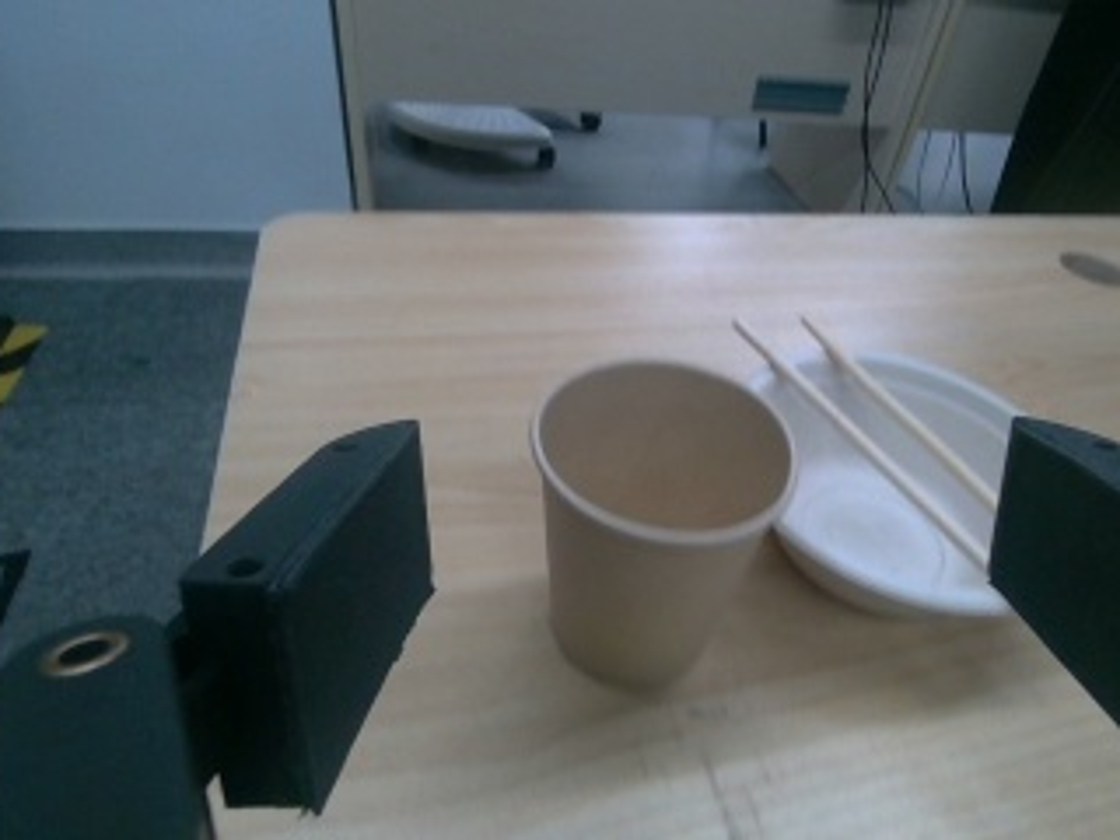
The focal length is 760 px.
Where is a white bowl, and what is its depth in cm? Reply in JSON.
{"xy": [897, 586], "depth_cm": 22.8}
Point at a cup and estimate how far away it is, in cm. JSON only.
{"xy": [663, 446], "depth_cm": 24.5}
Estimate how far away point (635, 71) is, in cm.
143.7
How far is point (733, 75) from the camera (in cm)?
148.8
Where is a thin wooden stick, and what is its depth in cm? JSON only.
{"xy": [785, 369], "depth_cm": 29.6}
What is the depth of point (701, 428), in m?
0.238
